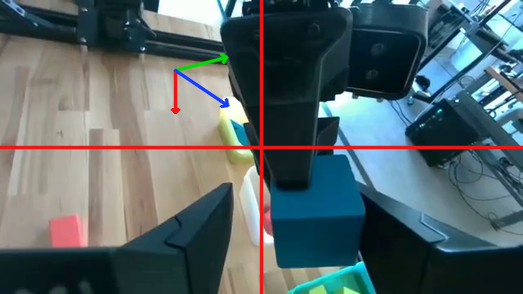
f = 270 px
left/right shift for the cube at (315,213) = Right 0.2 in
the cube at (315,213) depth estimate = 3.5 in
